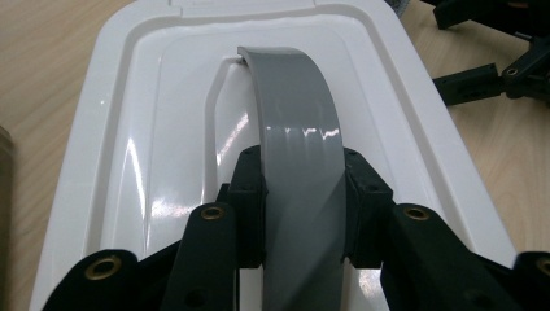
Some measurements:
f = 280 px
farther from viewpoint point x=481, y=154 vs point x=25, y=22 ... Point x=25, y=22
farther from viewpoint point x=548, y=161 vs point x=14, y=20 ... Point x=14, y=20
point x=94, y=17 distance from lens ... 0.25 m
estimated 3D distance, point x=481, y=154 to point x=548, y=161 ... 0.05 m
